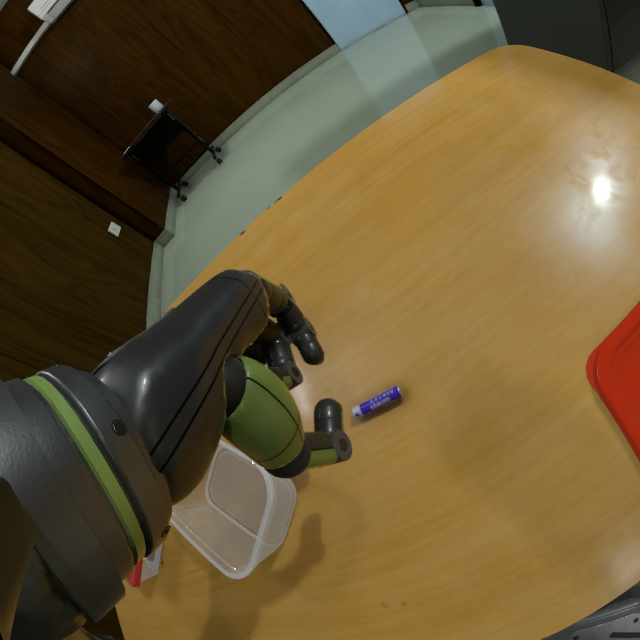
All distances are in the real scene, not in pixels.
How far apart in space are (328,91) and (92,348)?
2.101 metres

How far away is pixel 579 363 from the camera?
0.165 metres

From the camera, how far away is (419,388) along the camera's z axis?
0.762 feet

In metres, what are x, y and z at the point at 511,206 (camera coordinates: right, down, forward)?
(0.180, -0.107, 0.240)

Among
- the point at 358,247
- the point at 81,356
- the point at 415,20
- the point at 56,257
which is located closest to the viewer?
the point at 358,247

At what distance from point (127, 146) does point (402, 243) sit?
295.8cm

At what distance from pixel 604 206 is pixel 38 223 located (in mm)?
2056

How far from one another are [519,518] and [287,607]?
0.718ft

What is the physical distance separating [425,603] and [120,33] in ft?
10.635

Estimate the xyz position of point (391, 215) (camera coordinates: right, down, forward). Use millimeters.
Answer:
(78, -114, 320)

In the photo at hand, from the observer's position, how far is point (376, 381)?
25.6cm

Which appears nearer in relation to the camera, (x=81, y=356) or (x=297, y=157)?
(x=81, y=356)

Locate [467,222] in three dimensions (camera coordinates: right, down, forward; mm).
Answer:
(140, -93, 263)

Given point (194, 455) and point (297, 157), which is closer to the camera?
point (194, 455)

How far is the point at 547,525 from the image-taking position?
0.442 feet

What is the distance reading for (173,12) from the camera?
139.9cm

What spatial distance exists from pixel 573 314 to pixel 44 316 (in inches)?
62.17

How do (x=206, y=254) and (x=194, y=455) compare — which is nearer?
(x=194, y=455)

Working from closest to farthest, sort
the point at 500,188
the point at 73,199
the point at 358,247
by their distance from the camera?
the point at 500,188, the point at 358,247, the point at 73,199

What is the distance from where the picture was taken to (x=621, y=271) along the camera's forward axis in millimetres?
161

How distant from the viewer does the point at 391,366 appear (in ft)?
0.832

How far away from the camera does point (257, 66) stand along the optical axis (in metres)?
2.032

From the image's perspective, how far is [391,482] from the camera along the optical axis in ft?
0.697
